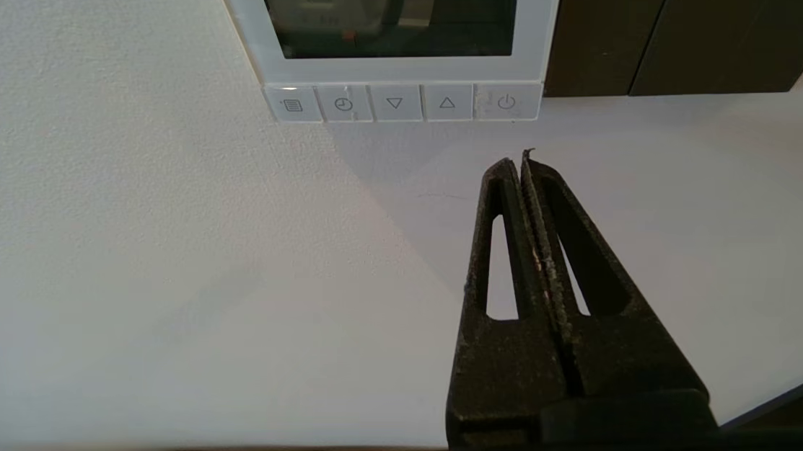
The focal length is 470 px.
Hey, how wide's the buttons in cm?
1.6
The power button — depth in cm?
14.6
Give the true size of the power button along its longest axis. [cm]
2.0
